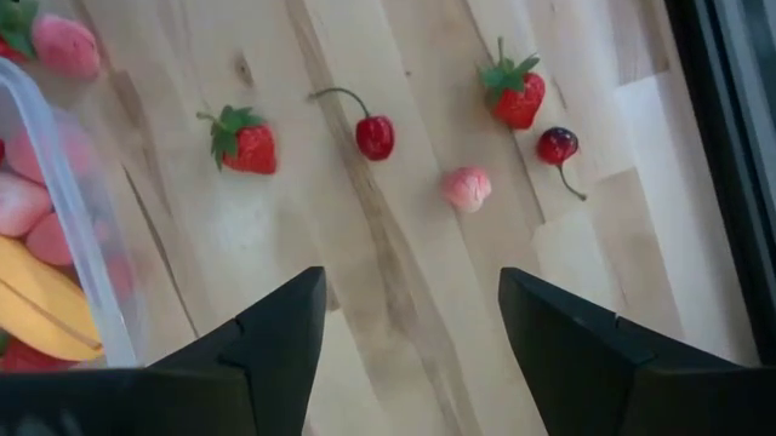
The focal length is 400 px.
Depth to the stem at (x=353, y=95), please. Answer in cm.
23.6cm.
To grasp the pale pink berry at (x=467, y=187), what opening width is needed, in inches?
1.2in.
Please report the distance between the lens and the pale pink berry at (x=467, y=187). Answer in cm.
23.0cm.
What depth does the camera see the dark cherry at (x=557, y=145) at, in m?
0.242m.
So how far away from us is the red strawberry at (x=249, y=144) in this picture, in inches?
8.1in.
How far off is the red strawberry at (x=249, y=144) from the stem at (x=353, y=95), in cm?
6.9cm.
